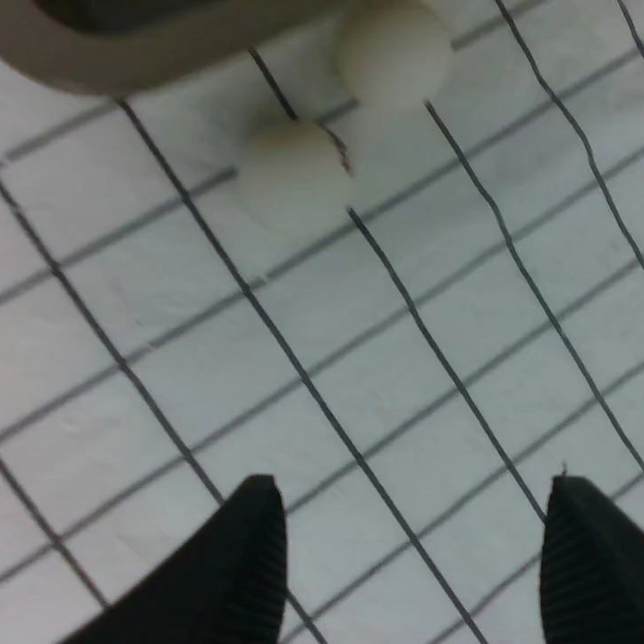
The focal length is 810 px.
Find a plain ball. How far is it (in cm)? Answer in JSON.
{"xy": [395, 50], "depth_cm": 27.6}
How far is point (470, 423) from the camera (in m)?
0.309
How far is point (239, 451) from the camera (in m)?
0.278
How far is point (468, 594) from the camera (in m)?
0.310
